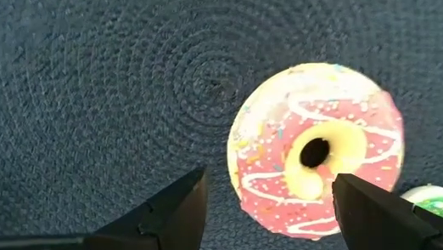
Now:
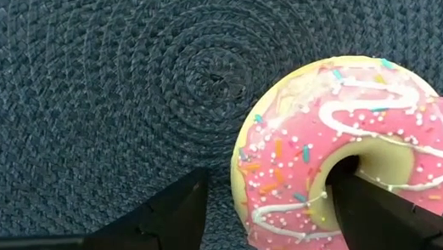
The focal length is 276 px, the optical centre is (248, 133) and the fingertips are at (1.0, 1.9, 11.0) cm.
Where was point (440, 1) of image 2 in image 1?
[385, 22]
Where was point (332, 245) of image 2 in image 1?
[306, 210]
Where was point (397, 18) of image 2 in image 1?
[353, 35]
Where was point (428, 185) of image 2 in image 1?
[380, 158]
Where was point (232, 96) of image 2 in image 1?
[228, 97]
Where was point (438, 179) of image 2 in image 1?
[386, 153]
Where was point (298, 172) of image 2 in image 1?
[275, 147]
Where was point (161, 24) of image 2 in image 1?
[174, 44]
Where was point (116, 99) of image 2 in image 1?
[140, 101]
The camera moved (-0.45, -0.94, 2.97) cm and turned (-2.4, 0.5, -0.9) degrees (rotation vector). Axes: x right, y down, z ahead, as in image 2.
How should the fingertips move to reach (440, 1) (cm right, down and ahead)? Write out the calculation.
Match in image 1: (385, 22)
Lens distortion: small
Corrected for the turn = (385, 22) rotated by (2.4, -0.5, 0.9) degrees = (386, 11)
Shift in x = 386 - 440 = -54 px
Pixels from centre = 386 - 248 = 138 px
Depth = (focal length * move right - pixels from centre * move ahead) / shift = (276 * (-0.45) - 138 * 2.97) / (-54) = (-124.2 - 409.86) / (-54) = -534.06 / (-54) = 9.9 cm
Right of the camera = (x - centre x) * depth / focal length = (440 - 248) * 9.9 / 276 = 6.9 cm
Down from the camera = (y - centre y) * depth / focal length = (1 - 133) * 9.9 / 276 = -4.7 cm
Offset = (right, down, depth) - fingertips = (6.9, -4.7, 9.9) - (1.0, 1.9, 11.0) = (5.9, -6.6, -1.1) cm
Would closing now pinch that exact spot? no
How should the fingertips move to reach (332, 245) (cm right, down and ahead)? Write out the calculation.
Match in image 1: (306, 210)
Lens distortion: small
Corrected for the turn = (306, 210) rotated by (2.4, -0.5, 0.9) degrees = (302, 198)
Shift in y = 198 - 245 = -47 px
Pixels from centre = 198 - 133 = 65 px
Depth = (focal length * move down - pixels from centre * move ahead) / shift = (276 * (-0.94) - 65 * 2.97) / (-47) = (-259.44 - 193.05) / (-47) = -452.49 / (-47) = 9.6 cm
Right of the camera = (x - centre x) * depth / focal length = (332 - 248) * 9.6 / 276 = 2.9 cm
Down from the camera = (y - centre y) * depth / focal length = (245 - 133) * 9.6 / 276 = 3.9 cm
Offset = (right, down, depth) - fingertips = (2.9, 3.9, 9.6) - (1.0, 1.9, 11.0) = (1.9, 2.0, -1.4) cm
Would closing now pinch that exact spot? maybe
